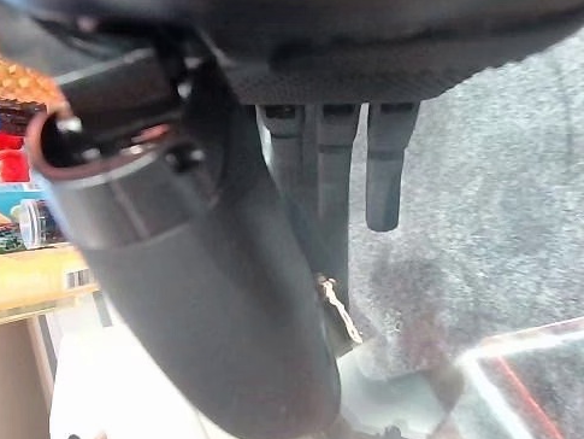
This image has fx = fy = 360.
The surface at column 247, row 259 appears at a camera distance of 6.8 cm.
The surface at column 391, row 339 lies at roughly 58.2 cm from the camera.
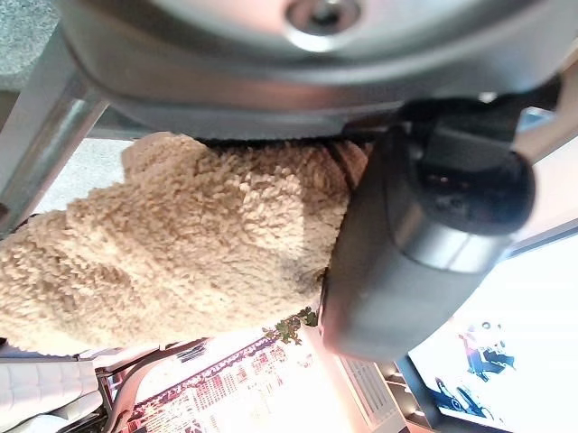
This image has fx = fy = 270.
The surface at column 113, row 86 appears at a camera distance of 5.3 cm.
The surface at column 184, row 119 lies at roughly 6.1 cm from the camera.
